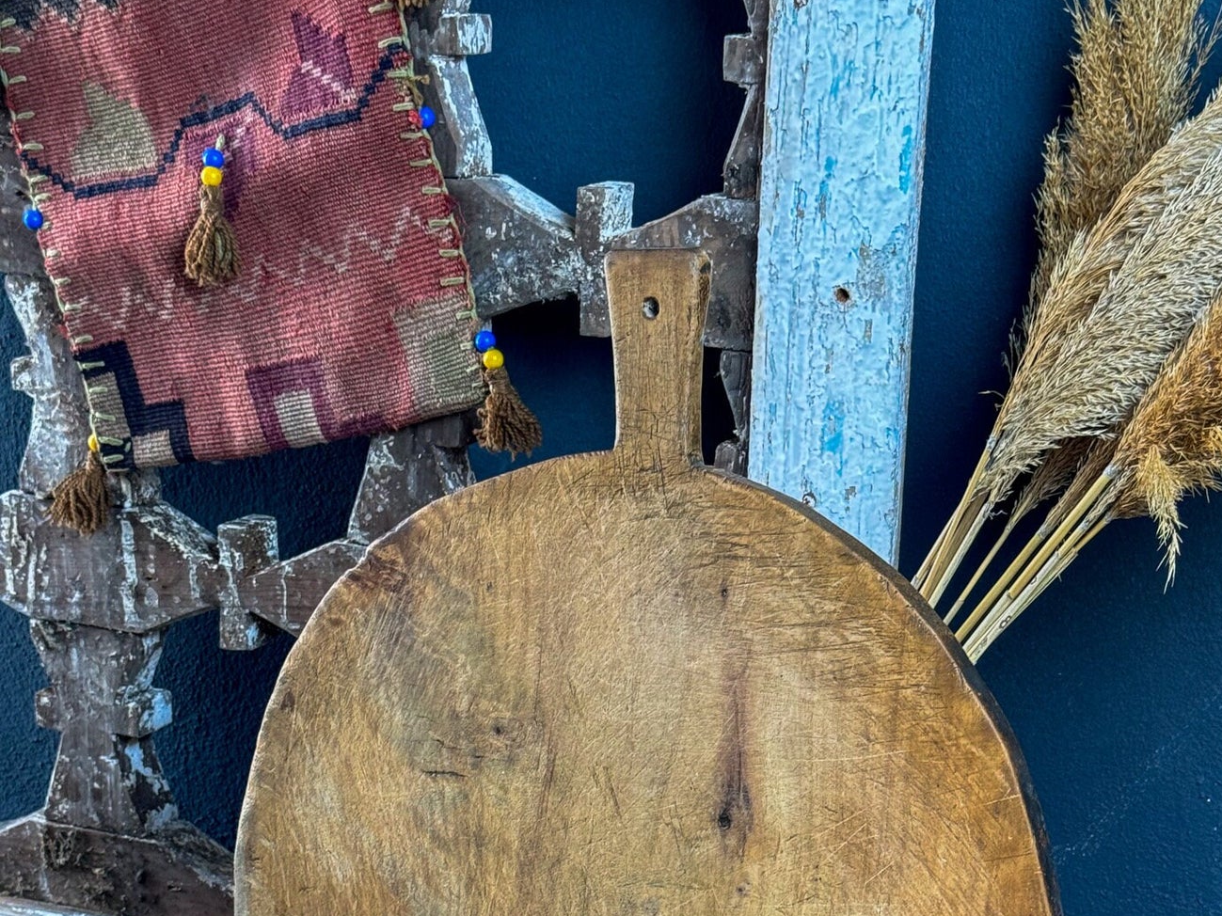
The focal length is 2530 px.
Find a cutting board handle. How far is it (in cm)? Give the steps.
Location: (658, 350)
Edges: (657, 248), (660, 460)
Apparent size = sqrt((660 - 657)^2 + (460 - 248)^2) = 212 px
Physical size: about 8.4 cm
Distance = focal length * physical size / apparent size = 2530 * 8.4 / 212 = 100.2 cm
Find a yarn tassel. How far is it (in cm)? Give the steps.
Location: (211, 241)
Edges: (211, 285), (220, 172)
Apparent size = sqrt((220 - 211)^2 + (285 - 172)^2) = 113 px
Physical size: about 5.6 cm
Distance = focal length * physical size / apparent size = 2530 * 5.6 / 113 = 125.4 cm
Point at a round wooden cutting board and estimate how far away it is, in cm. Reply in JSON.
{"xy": [655, 913], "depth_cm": 104.0}
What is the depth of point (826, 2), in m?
1.177
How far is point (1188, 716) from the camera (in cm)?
131.8
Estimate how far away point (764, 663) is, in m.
1.001
